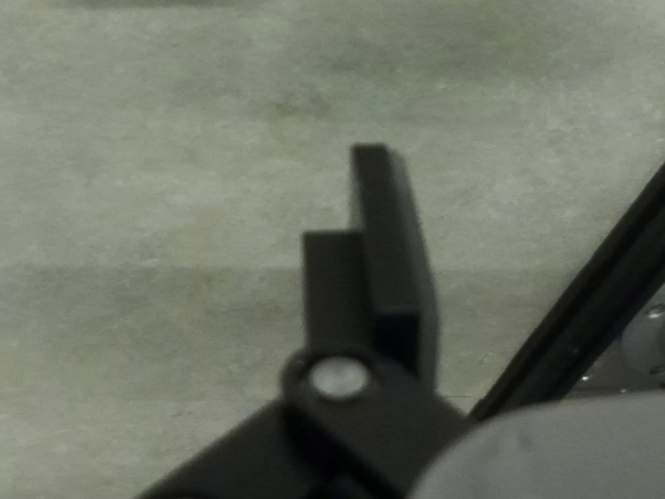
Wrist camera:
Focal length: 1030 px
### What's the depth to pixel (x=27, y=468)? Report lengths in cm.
48.0 cm

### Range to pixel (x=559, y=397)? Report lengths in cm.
46.8 cm

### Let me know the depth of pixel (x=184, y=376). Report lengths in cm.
42.8 cm

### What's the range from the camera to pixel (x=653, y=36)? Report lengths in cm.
29.9 cm

